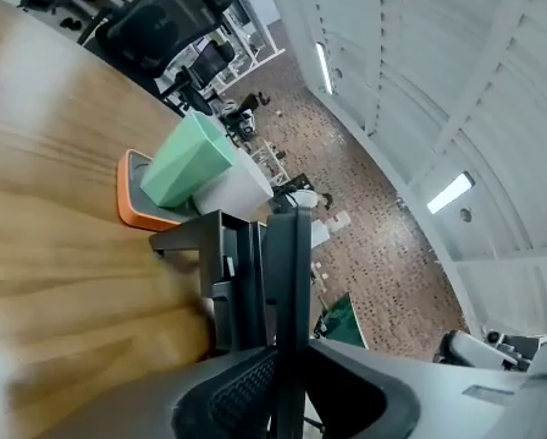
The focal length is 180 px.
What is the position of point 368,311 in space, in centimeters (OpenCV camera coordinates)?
(158.7, 151.1, 262.1)

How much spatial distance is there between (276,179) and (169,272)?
3.136m

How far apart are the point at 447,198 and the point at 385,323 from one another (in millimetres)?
2162

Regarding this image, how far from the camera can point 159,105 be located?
1.095 feet

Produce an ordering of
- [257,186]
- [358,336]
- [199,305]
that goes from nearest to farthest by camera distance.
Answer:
[199,305]
[257,186]
[358,336]

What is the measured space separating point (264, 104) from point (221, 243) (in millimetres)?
3554

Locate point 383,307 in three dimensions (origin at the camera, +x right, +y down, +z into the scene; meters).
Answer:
(1.838, 1.429, 2.538)

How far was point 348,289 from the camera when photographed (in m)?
2.825

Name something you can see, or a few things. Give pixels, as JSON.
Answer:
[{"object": "handset", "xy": [283, 276]}]

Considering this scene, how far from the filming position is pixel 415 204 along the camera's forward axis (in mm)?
2673

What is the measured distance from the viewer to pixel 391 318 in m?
2.447

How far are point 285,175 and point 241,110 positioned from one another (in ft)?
4.360

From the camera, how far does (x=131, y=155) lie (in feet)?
0.560

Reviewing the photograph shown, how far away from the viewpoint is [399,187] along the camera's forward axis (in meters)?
2.835

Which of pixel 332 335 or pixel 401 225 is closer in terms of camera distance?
pixel 332 335

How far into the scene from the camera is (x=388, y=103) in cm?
236.7

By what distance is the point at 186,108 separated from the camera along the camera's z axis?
6.319 feet

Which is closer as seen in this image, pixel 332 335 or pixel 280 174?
pixel 332 335
